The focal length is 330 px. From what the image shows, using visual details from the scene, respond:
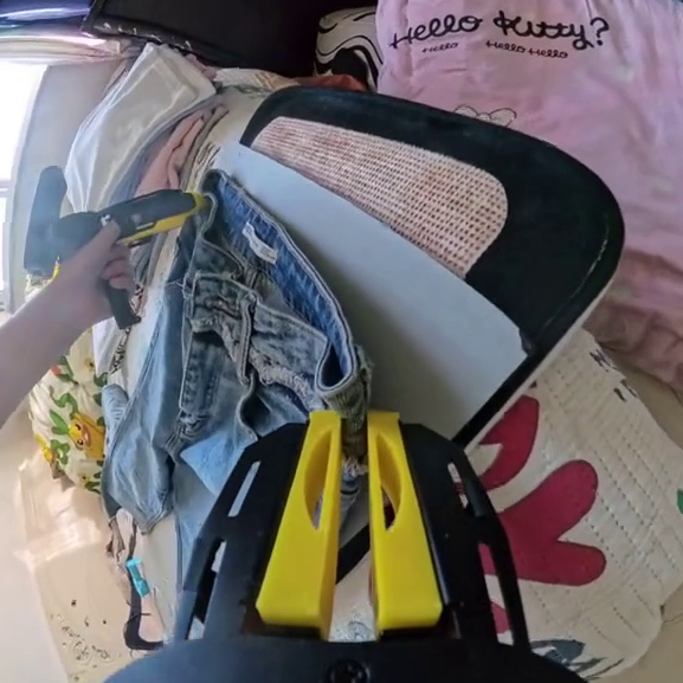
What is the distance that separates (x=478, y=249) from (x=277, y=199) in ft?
0.552

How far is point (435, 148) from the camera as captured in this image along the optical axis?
7.52 inches

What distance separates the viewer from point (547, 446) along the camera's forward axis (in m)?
0.123

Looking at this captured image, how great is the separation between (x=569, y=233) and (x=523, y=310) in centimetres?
4.7

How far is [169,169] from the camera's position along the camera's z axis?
18.27 inches

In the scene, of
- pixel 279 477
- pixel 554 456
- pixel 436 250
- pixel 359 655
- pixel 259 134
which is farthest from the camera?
pixel 259 134

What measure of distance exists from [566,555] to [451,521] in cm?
9.0

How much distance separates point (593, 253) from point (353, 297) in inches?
4.97

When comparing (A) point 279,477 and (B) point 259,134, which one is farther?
(B) point 259,134

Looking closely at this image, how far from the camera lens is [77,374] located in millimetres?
1047

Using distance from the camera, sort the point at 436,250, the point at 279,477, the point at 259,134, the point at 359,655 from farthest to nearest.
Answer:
the point at 259,134
the point at 436,250
the point at 279,477
the point at 359,655

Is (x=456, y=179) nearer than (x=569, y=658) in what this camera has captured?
No

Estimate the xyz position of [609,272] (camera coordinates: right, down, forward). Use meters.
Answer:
(0.118, -0.038, 0.121)

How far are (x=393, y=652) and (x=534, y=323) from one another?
13.4 centimetres

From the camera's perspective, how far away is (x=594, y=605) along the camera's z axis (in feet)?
0.286

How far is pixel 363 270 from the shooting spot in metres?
0.186

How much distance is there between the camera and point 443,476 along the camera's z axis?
8.2cm

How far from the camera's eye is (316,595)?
52mm

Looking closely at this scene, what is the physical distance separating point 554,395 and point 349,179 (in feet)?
0.617

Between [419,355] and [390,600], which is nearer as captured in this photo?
[390,600]

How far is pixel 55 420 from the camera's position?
3.624ft

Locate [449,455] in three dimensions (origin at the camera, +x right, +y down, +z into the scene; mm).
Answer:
(32, 32, 90)

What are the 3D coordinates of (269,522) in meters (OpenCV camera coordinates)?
(-0.018, 0.042, 0.069)
